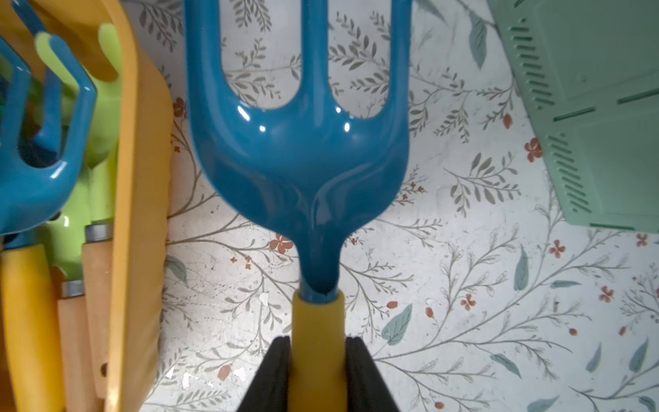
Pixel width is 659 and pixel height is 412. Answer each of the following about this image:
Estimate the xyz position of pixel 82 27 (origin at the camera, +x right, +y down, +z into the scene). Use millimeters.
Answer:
(-136, -92, 134)

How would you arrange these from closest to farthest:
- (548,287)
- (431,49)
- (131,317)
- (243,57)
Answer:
(131,317)
(243,57)
(431,49)
(548,287)

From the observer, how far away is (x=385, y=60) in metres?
0.188

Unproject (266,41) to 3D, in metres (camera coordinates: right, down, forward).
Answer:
(-0.044, -0.106, 0.174)

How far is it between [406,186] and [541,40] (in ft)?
0.420

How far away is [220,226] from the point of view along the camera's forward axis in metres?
0.172

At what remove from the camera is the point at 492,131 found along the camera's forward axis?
8.04 inches

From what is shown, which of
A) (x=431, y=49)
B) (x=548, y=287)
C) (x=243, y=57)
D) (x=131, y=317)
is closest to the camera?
(x=131, y=317)

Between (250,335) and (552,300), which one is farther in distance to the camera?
(552,300)

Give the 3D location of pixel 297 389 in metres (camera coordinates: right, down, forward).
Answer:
(-0.009, 0.050, 0.072)

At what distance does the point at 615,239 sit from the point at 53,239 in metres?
0.428

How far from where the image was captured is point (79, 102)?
0.409ft

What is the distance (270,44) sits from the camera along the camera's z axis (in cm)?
17.5

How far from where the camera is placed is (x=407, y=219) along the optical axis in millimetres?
195

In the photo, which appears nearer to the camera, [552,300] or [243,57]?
[243,57]

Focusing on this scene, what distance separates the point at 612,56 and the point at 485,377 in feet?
0.735

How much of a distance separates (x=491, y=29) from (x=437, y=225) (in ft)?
0.488

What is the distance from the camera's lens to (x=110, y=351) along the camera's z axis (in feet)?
0.339

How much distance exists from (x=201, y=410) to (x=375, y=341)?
0.133 metres

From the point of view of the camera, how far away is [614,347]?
23.1 cm

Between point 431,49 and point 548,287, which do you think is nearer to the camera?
point 431,49

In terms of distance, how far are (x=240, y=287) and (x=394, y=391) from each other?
143 mm

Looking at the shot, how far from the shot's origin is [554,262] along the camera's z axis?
21.8 cm
